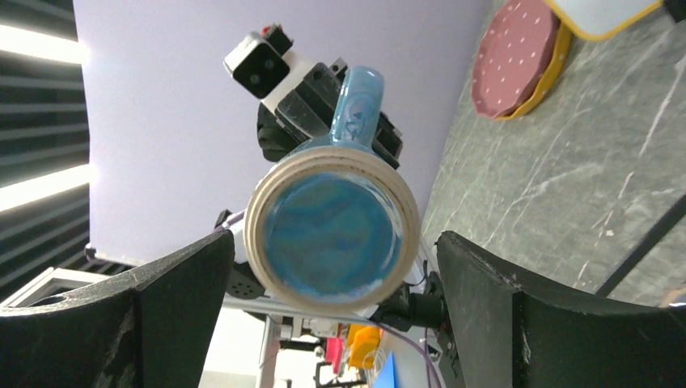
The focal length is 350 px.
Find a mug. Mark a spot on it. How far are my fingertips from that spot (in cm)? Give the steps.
Where the fingertips would meet: at (335, 236), depth: about 14.9 cm
Mug: at (332, 229), depth: about 16.0 cm
Ahead = object depth - fingertip depth = 16.0 - 14.9 = 1.1 cm
Right of the fingertips: about -0.2 cm
Down from the fingertips: about -0.2 cm
Total distance = sqrt(ahead^2 + right^2 + down^2) = sqrt(1.1^2 + (-0.2)^2 + (-0.2)^2) = 1.1 cm
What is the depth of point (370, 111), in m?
0.170
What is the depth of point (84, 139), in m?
2.531
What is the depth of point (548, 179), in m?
0.450
